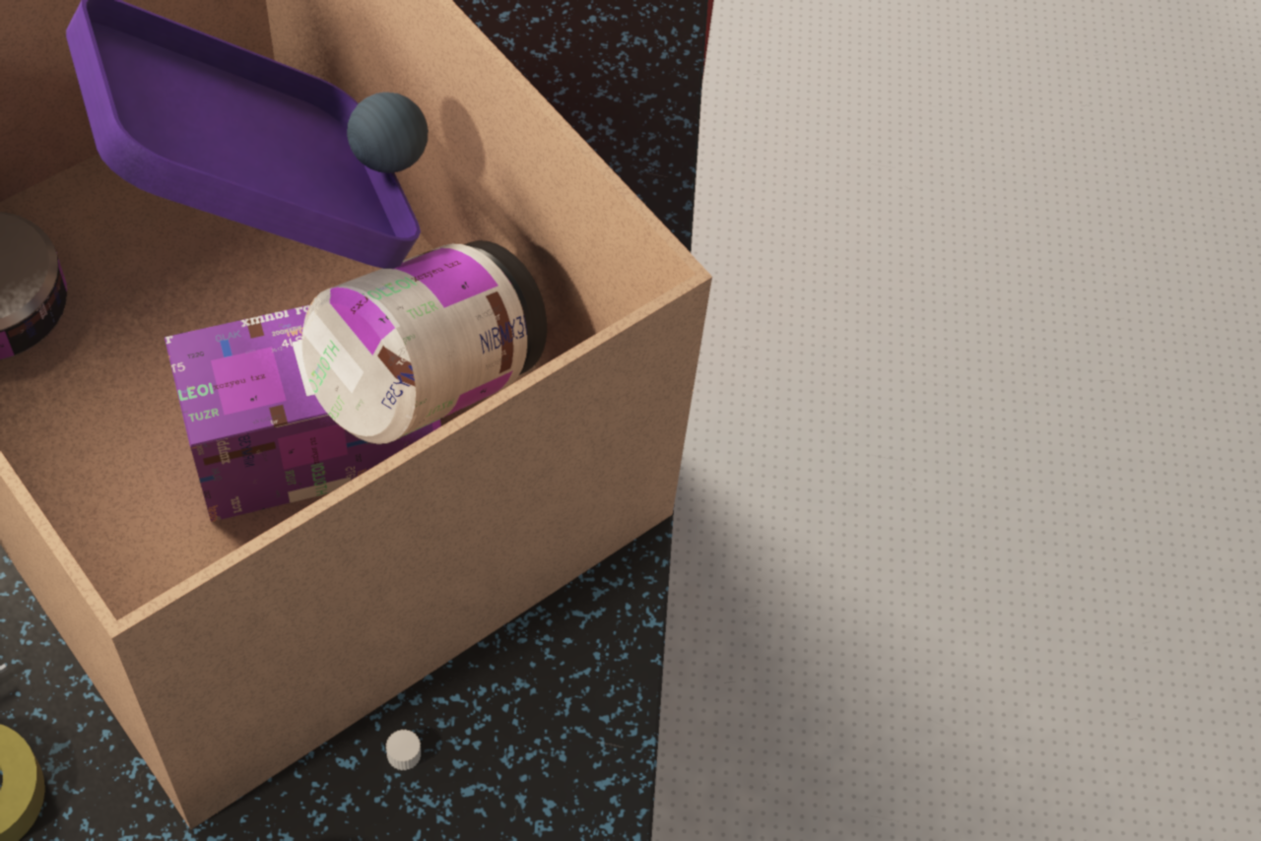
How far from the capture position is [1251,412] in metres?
1.984

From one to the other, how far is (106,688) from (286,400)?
6.57 inches

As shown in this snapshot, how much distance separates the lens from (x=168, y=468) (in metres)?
1.005

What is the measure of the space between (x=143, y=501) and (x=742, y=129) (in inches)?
50.21

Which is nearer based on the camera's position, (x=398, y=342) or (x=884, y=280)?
(x=398, y=342)

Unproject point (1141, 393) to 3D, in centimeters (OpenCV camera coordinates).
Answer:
(54.7, -2.9, 198.7)

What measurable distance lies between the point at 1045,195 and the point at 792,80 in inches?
12.82

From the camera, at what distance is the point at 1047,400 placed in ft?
6.481

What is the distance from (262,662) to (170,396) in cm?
25.9

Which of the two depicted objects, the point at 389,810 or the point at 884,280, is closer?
the point at 389,810

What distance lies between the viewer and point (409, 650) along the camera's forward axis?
0.916 meters

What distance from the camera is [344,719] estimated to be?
92.7cm

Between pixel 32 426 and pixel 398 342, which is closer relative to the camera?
pixel 398 342

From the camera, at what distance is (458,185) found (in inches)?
39.69

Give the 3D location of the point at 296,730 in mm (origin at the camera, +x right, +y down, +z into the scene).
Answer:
(-162, 150, 898)

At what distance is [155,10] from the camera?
105.9cm

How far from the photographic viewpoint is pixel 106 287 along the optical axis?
41.91 inches
